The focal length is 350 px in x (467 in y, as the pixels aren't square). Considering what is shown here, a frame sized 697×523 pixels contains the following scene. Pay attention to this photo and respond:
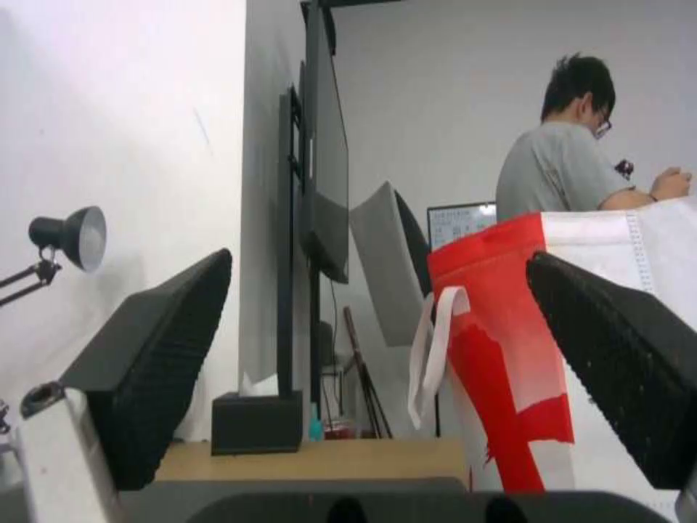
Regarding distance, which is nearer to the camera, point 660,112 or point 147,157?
point 147,157

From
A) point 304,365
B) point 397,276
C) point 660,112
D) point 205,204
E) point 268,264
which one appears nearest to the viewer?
point 205,204

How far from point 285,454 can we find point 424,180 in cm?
247.0

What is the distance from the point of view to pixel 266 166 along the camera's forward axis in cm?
119.8

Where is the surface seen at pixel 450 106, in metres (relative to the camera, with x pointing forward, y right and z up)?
(3.032, 0.855, 1.014)

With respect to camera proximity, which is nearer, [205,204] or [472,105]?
[205,204]

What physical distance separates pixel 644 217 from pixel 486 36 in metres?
3.247

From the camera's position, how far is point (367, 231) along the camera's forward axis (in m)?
2.016

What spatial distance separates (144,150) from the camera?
41.08 inches

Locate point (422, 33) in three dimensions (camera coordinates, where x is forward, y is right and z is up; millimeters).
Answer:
(3172, 640, 1557)

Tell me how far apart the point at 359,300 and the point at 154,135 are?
7.187 feet

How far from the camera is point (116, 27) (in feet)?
3.605

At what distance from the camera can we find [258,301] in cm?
108.8

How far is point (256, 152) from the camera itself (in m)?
1.119

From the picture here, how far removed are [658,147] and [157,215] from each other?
343.8cm

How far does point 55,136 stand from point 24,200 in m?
0.173

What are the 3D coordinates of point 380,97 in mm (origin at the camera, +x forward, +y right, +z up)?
(3168, 258, 1117)

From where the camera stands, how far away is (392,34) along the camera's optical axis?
10.586ft

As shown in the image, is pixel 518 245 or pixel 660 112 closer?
pixel 518 245

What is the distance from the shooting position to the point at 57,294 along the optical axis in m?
1.016

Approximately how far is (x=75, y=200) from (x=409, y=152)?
2477 mm

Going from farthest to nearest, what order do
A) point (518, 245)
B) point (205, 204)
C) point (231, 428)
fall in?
point (205, 204) > point (231, 428) > point (518, 245)

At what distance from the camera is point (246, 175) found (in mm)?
1040
